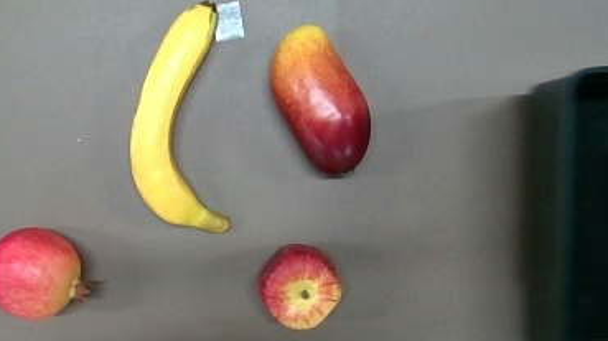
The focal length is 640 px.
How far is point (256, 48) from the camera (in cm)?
53.8
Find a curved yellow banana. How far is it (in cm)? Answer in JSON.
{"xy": [162, 186], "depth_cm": 53.1}
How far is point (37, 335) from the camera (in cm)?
59.3
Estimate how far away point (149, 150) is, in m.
0.520
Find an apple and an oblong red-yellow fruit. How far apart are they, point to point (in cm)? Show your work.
Apple: at (300, 290), depth: about 51.5 cm
Oblong red-yellow fruit: at (318, 98), depth: about 49.1 cm
Difference in the image plane: about 15.0 cm
Depth difference = 51.5 - 49.1 = 2.4 cm
Distance = sqrt(difference in the image plane^2 + depth difference^2) = sqrt(15.0^2 + 2.4^2) = 15.2 cm
